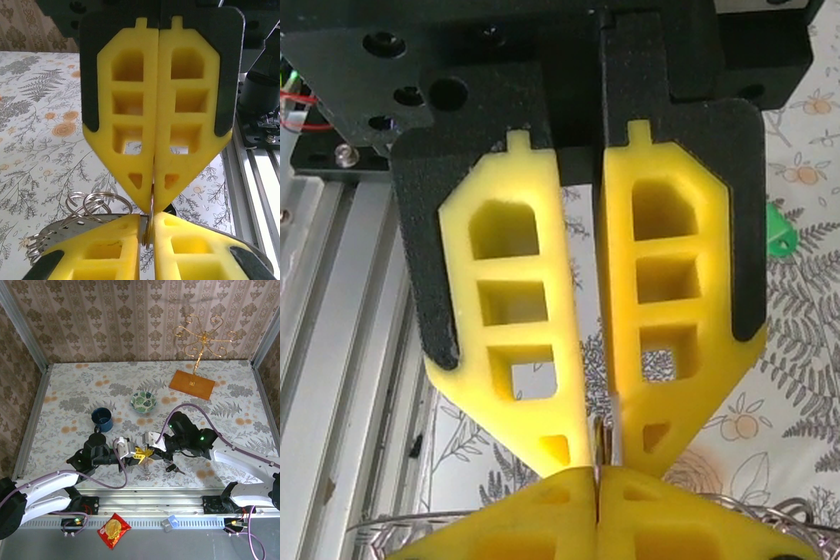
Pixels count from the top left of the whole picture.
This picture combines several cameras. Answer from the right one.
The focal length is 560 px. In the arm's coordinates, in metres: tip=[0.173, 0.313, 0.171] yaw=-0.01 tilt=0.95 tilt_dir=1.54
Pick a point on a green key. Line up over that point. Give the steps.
Green key: at (780, 231)
Where the gripper would land: (587, 554)
Offset right in the image ≈ 0.107 m
Offset up in the image ≈ 0.155 m
Image right, in the arm's axes = (cos(yaw), sin(yaw)) = (cos(-0.01), sin(-0.01)) = (1.000, -0.010)
Image up, in the arm's axes = (-sin(yaw), cos(yaw)) = (0.010, 1.000)
Move = offset right × image right + offset up × image up = 0.107 × (1.000, -0.010) + 0.155 × (0.010, 1.000) = (0.109, 0.154) m
Target = tip + move = (0.173, 0.313) + (0.109, 0.154) = (0.282, 0.467) m
Distance to move = √(0.109² + 0.154²) = 0.189 m
Lined up before moving (within 0.02 m)? 0.189 ≥ 0.02, so no
